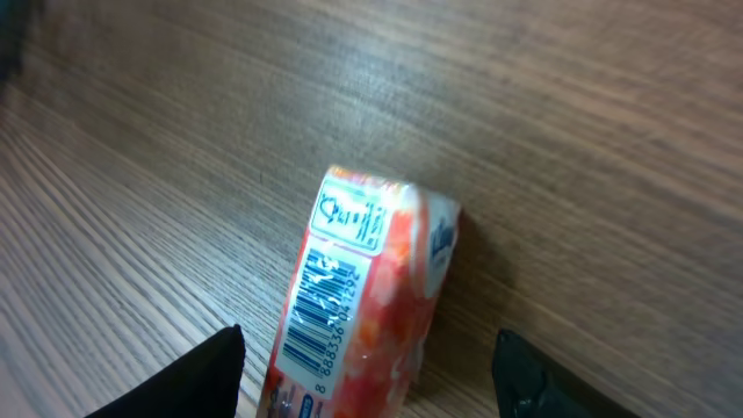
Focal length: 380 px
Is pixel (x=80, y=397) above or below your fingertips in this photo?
Below
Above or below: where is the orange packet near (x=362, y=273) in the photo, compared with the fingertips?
Above
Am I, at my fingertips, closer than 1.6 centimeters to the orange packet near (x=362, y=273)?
No
